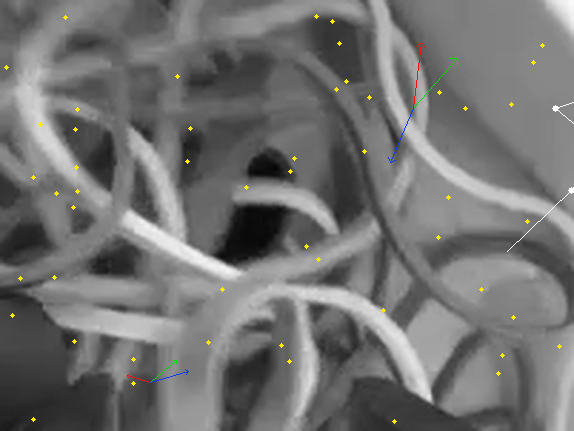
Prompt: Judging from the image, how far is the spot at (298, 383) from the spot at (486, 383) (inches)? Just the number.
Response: 2.1

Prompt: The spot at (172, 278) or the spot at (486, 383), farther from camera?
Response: spot at (486, 383)

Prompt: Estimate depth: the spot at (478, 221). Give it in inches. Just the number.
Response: 6.4

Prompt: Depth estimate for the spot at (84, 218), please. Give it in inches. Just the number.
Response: 4.5

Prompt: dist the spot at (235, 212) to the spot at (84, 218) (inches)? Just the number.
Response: 0.9

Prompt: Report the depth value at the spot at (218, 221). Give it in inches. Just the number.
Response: 4.8

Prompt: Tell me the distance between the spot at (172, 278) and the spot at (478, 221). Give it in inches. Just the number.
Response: 2.5

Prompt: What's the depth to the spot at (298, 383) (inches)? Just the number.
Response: 5.0

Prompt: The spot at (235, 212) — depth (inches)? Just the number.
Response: 5.0

